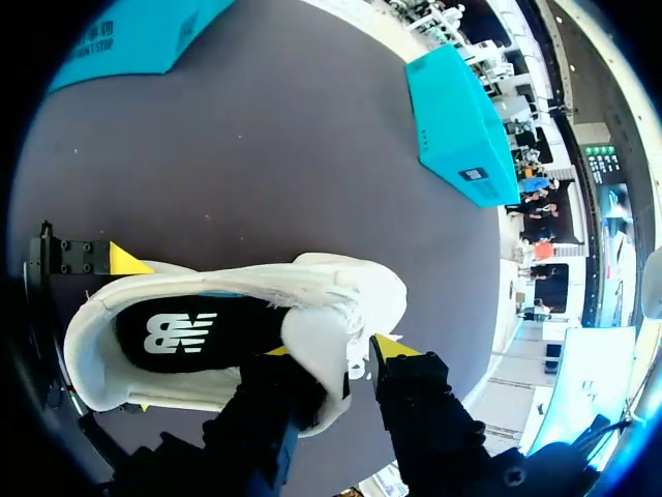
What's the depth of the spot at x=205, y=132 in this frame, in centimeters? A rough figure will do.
15 cm

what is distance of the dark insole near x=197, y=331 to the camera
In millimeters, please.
120 mm

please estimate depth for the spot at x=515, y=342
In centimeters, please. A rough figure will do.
406 cm

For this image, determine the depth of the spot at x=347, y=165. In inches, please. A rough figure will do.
10 in

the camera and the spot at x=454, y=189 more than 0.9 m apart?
Nope

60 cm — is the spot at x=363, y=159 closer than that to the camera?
Yep

